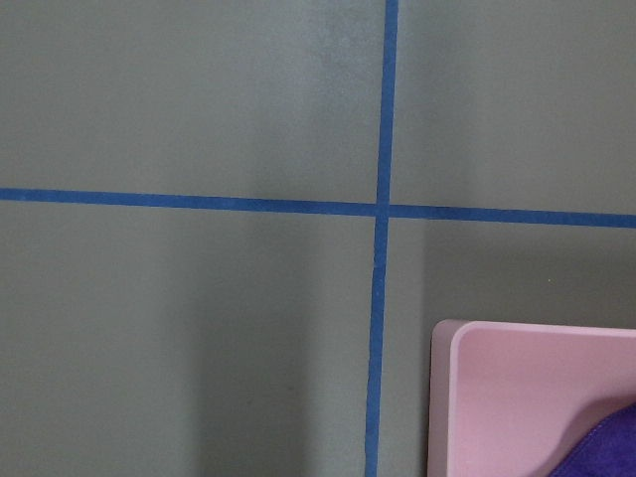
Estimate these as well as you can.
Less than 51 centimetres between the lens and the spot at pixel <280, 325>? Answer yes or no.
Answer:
Yes
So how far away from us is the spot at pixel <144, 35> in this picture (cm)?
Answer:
About 37.7 centimetres.
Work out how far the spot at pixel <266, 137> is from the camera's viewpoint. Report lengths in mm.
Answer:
364 millimetres.
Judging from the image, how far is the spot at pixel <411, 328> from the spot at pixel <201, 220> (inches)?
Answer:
Best guess: 7.2 inches.
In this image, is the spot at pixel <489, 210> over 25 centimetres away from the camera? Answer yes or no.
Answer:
Yes
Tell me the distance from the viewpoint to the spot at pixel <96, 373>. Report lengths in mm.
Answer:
359 millimetres or so.
